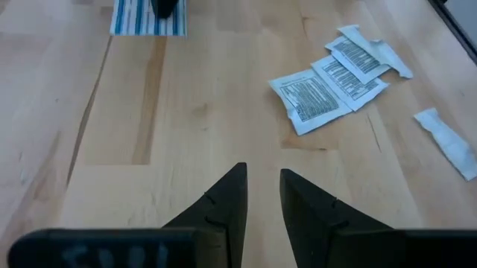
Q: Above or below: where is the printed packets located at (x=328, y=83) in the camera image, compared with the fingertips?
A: The printed packets located at (x=328, y=83) appears above the fingertips in the camera image.
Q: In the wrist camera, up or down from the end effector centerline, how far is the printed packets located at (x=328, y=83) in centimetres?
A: Target offset 2.8 cm up.
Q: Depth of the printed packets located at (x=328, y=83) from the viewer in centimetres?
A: 20.4 cm or so.
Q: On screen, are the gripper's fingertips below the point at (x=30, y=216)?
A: No.
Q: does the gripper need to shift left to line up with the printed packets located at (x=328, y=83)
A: no
